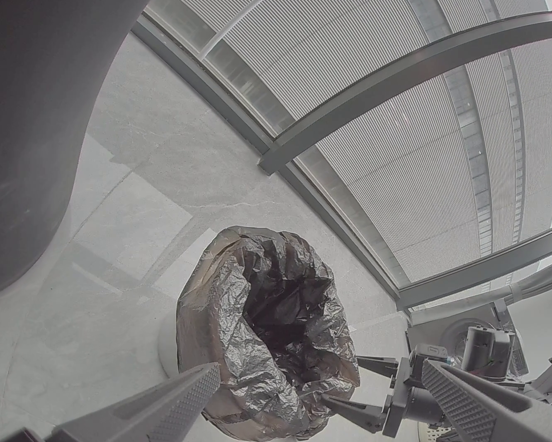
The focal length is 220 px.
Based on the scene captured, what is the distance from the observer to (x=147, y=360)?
28.6 cm

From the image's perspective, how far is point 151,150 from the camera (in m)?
0.49

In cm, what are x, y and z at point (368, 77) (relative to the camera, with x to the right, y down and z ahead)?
(29.2, -51.1, 64.0)

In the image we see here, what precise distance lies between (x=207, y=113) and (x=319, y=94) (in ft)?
1.32

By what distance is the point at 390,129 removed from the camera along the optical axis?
0.75m

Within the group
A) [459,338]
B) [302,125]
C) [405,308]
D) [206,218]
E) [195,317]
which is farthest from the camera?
[405,308]

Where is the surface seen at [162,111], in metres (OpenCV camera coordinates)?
(-0.328, -0.315, 0.572)

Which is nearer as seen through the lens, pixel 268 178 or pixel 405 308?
pixel 268 178

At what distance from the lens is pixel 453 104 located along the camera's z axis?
0.60 metres

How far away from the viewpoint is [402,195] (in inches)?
36.79

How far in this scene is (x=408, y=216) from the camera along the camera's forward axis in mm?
1008

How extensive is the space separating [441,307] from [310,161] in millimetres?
1596

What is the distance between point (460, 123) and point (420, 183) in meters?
0.33

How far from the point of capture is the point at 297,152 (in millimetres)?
768

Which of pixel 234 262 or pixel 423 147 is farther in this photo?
pixel 423 147

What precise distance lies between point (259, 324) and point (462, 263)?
5.214 ft

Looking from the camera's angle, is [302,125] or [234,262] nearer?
[234,262]

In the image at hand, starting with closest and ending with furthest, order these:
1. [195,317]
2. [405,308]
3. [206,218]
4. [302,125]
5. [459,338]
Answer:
[195,317], [206,218], [302,125], [459,338], [405,308]

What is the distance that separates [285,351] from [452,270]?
1568 mm

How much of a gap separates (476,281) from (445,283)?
0.23m

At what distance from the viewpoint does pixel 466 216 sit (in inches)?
35.64

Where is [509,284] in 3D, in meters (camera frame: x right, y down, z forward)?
(1.801, 0.419, 1.003)

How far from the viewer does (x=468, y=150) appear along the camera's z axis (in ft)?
2.26
